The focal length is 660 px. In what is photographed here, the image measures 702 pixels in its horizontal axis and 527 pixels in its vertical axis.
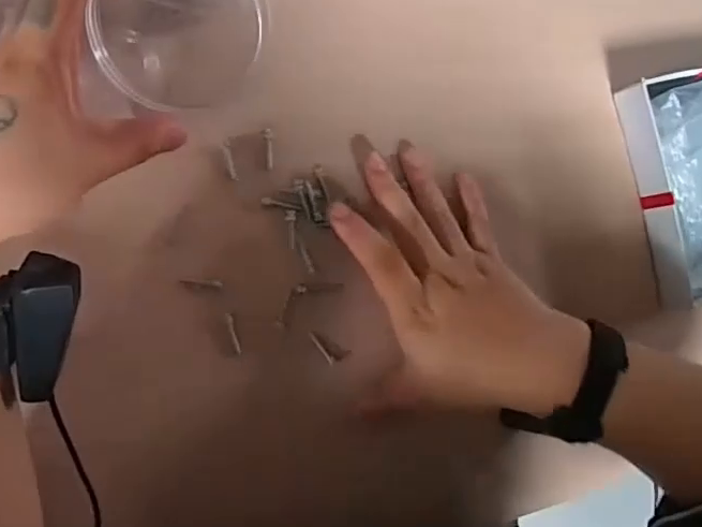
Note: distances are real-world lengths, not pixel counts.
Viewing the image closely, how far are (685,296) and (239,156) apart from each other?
1.169ft

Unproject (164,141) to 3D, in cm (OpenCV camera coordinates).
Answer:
(-8.6, -5.7, 29.7)

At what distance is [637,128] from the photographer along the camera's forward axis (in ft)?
1.602

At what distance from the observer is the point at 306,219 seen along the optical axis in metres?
0.422

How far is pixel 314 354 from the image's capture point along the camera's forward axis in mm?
422

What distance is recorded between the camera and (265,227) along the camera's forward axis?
16.23 inches

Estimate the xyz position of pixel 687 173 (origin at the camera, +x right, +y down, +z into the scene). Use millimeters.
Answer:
(293, -72, 507)

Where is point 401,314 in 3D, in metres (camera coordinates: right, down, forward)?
(0.031, 0.031, 0.406)

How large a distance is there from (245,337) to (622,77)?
0.375 m

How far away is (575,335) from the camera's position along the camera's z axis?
378 millimetres

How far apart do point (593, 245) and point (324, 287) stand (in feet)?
0.722

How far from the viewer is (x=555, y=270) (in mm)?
488

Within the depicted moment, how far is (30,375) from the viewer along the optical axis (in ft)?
0.938

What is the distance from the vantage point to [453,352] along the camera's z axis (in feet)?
1.276

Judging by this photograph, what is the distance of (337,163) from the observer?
42.8 cm
